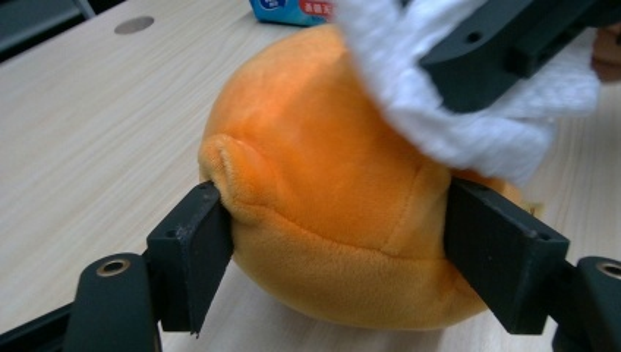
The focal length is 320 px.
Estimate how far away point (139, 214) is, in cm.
19.8
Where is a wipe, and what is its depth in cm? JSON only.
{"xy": [492, 141], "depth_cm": 7.7}
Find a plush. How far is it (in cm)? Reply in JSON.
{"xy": [330, 187], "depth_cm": 7.9}
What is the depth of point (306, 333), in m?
0.144
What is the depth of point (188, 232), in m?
0.066
